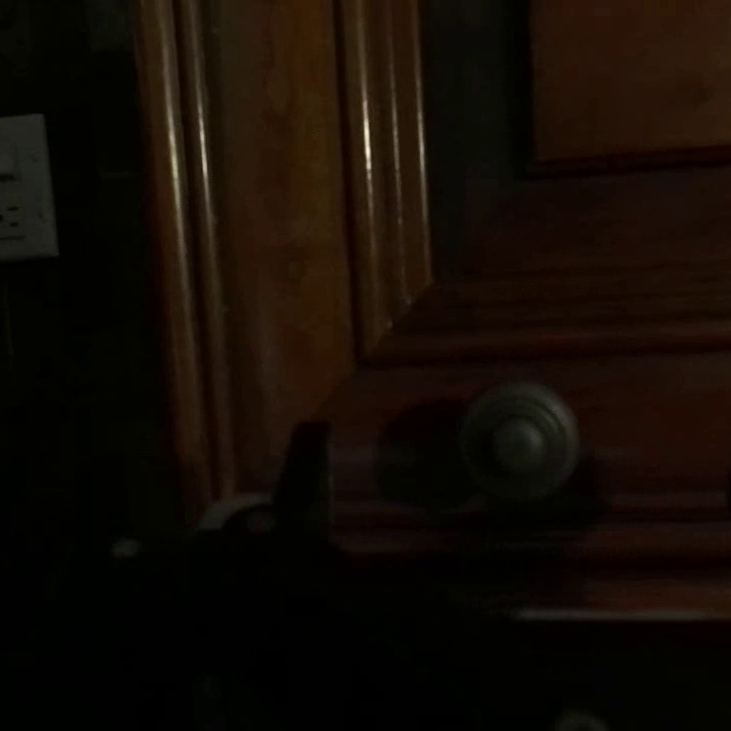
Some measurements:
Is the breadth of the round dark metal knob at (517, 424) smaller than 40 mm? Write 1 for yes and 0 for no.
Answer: 1
